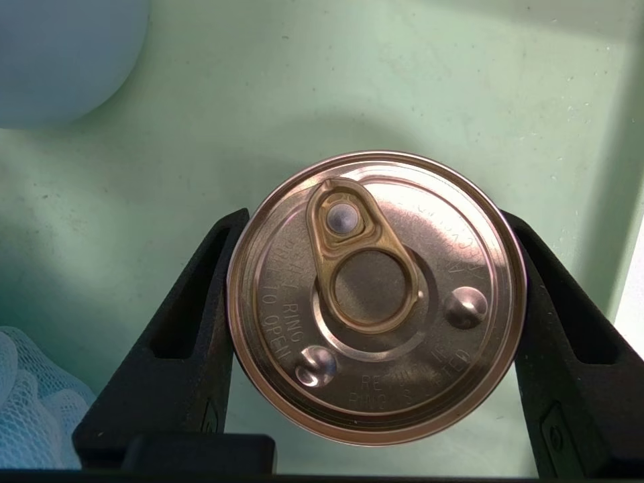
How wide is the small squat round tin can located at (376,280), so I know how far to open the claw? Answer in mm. Around 63 mm across.
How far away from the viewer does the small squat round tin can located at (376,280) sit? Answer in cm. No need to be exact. 9 cm or so.
